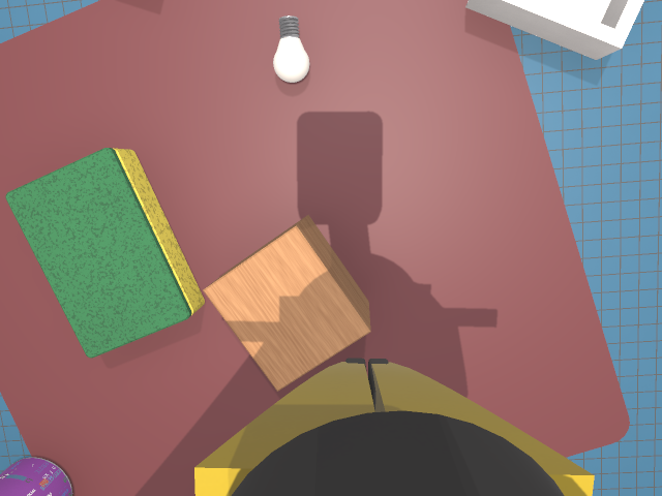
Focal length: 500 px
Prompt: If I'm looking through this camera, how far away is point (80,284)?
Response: Approximately 30.6cm.

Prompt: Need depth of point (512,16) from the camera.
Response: It's roughly 28.5cm from the lens.

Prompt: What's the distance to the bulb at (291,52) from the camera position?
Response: It's 28.9cm away.

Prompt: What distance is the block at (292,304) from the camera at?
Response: Close to 26.8cm.

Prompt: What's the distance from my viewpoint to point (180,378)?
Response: Roughly 34.8cm from the viewpoint.

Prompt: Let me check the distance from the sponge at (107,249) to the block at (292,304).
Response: 12.3cm or so.

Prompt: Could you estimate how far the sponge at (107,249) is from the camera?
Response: 30.1cm, roughly.

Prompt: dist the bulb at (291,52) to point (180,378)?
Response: Roughly 22.9cm in a straight line.

